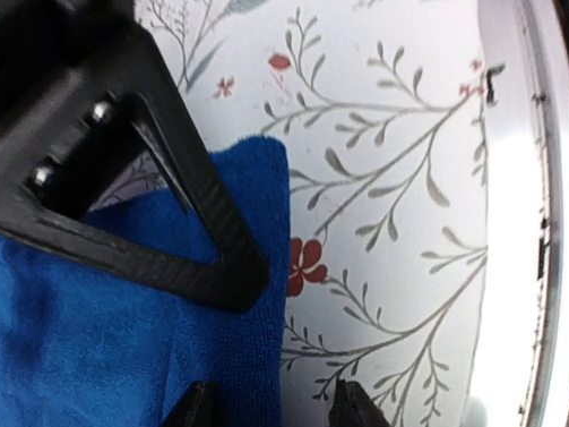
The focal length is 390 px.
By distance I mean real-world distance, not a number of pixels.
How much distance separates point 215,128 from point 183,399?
10.3 cm

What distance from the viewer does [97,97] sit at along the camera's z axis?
0.281 ft

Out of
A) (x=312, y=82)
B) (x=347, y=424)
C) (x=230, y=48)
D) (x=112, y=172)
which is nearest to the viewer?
(x=347, y=424)

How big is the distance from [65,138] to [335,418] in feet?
0.316

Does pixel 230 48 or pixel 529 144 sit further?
pixel 230 48

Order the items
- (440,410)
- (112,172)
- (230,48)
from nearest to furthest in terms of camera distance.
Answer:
1. (440,410)
2. (112,172)
3. (230,48)

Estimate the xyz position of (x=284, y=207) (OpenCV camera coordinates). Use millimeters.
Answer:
(0, -2, 128)

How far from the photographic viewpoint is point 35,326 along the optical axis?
15.2 cm

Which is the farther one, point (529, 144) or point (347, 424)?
point (529, 144)

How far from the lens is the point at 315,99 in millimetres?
134

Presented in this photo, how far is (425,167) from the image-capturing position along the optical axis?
0.367ft

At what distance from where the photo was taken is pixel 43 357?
14.2 cm

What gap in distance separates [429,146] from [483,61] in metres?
0.037

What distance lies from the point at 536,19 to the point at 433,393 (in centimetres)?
14.3

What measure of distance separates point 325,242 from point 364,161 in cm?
2.9

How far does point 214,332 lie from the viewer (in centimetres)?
11.4

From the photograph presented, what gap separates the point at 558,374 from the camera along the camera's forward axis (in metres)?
0.095

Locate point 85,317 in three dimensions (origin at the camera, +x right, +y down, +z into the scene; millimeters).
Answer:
(-80, 43, 138)

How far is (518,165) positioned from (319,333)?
8.6 cm

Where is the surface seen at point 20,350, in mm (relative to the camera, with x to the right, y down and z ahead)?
(-132, 70, 154)

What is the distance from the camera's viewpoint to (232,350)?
0.365 feet

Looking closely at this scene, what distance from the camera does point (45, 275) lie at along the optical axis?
15.6 centimetres

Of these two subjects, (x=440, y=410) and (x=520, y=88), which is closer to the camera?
(x=440, y=410)
